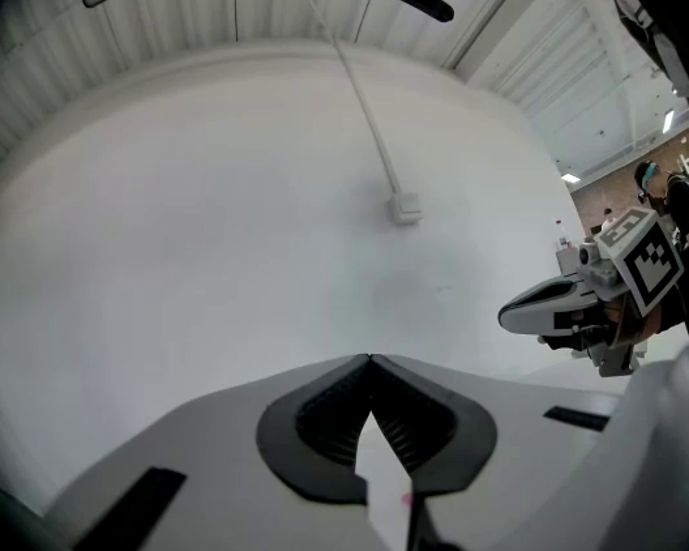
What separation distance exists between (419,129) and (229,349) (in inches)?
40.74

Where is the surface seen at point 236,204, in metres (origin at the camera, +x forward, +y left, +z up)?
(0.502, 0.303, 0.191)

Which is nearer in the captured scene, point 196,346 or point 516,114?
point 196,346

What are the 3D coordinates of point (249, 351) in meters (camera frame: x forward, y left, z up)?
(0.456, 0.231, -0.186)

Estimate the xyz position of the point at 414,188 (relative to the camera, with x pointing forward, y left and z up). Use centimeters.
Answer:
(61.2, -23.8, 30.1)

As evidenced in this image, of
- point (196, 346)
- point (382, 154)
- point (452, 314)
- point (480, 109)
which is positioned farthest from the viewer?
point (480, 109)

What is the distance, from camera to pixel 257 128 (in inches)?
21.61

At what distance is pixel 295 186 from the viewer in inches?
21.20

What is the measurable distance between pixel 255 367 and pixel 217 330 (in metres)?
0.127

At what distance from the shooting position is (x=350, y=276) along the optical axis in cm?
52.3

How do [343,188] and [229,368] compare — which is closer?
[229,368]

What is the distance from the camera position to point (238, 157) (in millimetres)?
523

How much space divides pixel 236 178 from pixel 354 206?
0.361 meters

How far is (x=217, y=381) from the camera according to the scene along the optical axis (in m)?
0.430

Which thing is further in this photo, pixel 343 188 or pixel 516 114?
pixel 516 114

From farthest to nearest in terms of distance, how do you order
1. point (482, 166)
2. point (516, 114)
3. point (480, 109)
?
point (516, 114)
point (480, 109)
point (482, 166)

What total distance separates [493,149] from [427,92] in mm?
509

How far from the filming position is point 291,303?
0.489 m

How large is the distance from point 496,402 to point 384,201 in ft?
1.972

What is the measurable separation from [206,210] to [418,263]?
0.630m

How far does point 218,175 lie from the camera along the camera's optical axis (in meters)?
0.504

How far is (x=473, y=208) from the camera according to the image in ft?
2.150

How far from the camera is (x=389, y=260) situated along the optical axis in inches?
21.63
